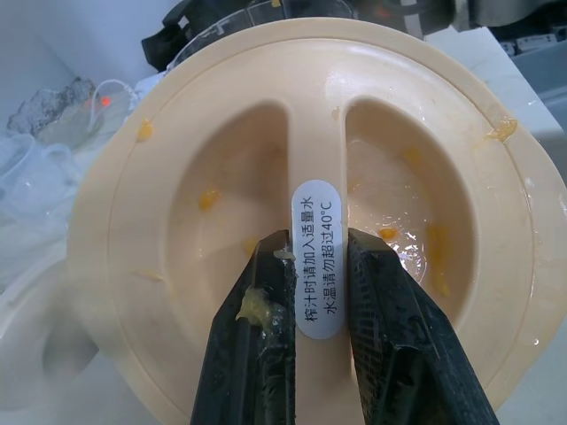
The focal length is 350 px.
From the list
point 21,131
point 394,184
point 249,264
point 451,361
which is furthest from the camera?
point 21,131

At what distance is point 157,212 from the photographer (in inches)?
3.95

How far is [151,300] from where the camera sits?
0.317ft

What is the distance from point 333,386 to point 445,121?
8.2 centimetres

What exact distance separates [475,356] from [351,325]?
0.039 meters

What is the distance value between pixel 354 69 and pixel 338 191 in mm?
41

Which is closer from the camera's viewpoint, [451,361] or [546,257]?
[451,361]

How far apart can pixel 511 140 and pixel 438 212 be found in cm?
3.0

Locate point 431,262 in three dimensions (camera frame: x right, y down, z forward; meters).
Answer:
(0.047, 0.015, 0.107)

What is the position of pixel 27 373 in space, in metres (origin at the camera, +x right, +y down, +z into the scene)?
(-0.124, 0.077, 0.169)

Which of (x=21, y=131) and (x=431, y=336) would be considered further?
(x=21, y=131)

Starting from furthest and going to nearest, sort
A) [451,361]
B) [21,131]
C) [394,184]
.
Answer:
[21,131], [394,184], [451,361]

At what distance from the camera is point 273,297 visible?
70 mm

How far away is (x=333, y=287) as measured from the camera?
8.7cm

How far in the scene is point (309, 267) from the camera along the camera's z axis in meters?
0.088

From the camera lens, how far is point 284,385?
62mm

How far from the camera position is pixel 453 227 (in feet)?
0.341

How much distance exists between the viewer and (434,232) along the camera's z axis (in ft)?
0.356

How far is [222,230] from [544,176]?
9.8cm

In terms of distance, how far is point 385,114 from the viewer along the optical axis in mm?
105

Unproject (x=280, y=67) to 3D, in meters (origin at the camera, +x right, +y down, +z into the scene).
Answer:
(0.000, -0.045, 0.104)

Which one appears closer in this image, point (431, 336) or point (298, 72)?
point (431, 336)

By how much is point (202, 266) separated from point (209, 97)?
0.170 feet
